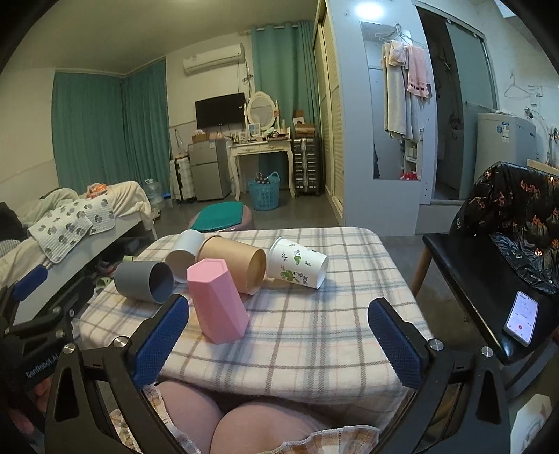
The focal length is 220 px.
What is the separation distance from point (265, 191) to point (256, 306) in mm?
1921

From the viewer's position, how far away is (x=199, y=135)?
96.65 inches

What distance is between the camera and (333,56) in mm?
1200

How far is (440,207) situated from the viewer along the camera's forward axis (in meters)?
1.366

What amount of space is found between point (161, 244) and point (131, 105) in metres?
3.789

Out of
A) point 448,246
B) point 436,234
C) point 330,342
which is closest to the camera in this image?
point 330,342

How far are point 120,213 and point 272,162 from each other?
193.0 cm

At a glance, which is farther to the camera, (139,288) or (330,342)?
(139,288)

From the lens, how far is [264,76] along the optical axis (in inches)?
91.32

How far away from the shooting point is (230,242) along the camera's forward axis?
33.0 cm

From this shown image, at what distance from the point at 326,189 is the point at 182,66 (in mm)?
2894

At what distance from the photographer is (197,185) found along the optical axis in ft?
8.936

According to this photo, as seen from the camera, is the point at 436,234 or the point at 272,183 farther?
the point at 272,183

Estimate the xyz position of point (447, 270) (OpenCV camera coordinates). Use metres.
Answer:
(0.417, 0.088, 0.410)

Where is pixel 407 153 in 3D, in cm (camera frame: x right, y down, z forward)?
(89.5, -57.0, 123.4)

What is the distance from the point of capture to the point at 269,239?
0.499 m

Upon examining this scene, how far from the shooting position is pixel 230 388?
19.0 centimetres
